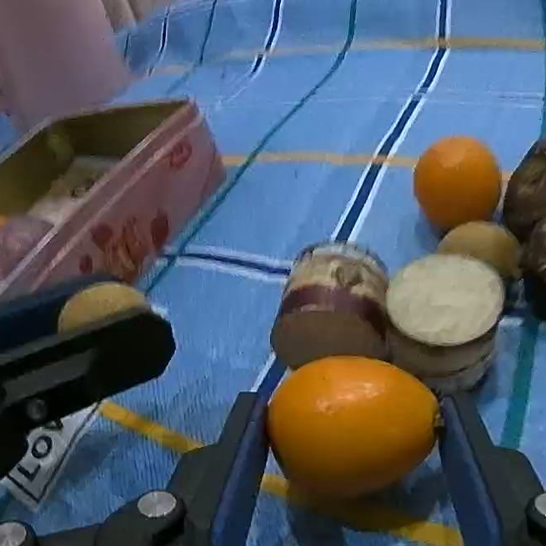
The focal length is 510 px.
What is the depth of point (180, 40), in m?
0.47
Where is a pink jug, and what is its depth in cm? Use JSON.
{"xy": [24, 22], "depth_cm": 37.4}
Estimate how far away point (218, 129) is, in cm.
32.1
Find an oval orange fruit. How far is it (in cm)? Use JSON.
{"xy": [353, 426], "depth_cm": 10.5}
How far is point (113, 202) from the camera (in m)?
0.20
